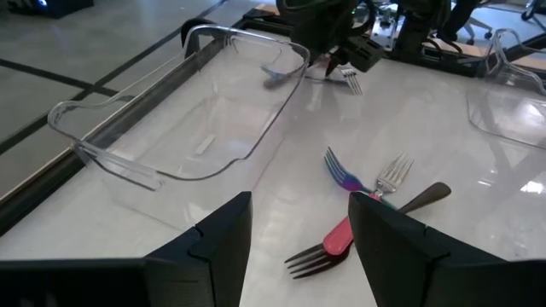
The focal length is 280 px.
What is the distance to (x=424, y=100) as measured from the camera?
0.524 metres

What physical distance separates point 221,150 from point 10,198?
0.237 meters

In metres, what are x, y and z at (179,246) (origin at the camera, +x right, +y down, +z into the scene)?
(-0.022, 0.021, 0.064)

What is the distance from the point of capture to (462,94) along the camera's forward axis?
552mm

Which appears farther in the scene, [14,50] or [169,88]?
[14,50]

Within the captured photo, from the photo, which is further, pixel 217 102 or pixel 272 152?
pixel 217 102

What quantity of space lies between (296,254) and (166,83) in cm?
32.6

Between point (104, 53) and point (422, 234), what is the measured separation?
2.513 meters

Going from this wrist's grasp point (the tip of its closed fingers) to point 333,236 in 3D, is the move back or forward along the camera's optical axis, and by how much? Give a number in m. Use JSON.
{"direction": "forward", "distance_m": 0.157}

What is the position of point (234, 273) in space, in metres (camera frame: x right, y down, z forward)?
(-0.012, 0.033, 0.078)

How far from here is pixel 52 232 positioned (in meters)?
0.290

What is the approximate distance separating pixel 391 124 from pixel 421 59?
9.28 inches

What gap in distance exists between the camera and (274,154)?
0.393 meters

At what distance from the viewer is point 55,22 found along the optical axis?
2407 mm

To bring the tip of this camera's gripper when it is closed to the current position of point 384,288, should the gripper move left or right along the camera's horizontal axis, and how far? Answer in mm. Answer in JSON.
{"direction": "right", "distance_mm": 21}

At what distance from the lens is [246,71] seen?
508 mm

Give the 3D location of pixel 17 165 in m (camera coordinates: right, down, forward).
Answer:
(-1.196, 0.044, 1.267)

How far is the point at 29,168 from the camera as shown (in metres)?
1.258

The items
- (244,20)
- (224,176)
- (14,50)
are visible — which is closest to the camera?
(224,176)

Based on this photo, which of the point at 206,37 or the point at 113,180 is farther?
the point at 206,37

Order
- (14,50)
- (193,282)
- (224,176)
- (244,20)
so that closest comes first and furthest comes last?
(193,282) < (224,176) < (244,20) < (14,50)

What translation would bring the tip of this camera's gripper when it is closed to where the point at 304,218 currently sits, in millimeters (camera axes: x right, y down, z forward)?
(24, 54, 213)

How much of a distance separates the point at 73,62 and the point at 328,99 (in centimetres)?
216.2

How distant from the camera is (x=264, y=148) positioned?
376 mm

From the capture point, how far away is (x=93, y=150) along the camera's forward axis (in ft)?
0.765

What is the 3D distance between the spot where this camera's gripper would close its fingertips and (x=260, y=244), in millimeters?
203

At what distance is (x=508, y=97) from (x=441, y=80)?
124 mm
